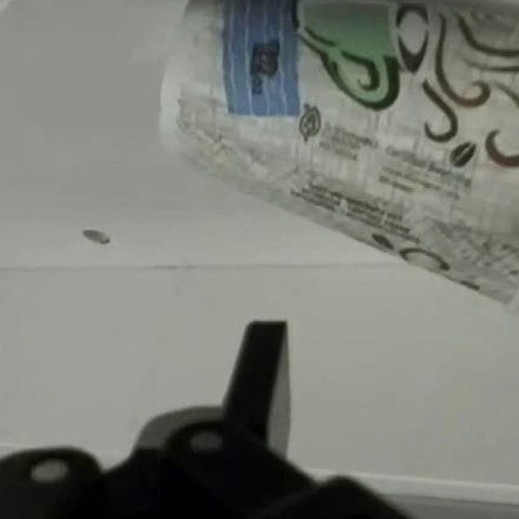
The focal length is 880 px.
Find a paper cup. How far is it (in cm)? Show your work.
Pixel: (397, 115)
Edge pixels: (344, 231), (435, 3)
Apparent span = sqrt((435 - 344)^2 + (231 - 3)^2) = 245 px
Physical span: about 7.1 cm
Distance from the camera = focal length * physical span / apparent span = 880 * 7.1 / 245 = 25.5 cm
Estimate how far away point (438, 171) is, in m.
0.236
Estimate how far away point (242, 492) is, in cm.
10.1
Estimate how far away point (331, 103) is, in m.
0.241
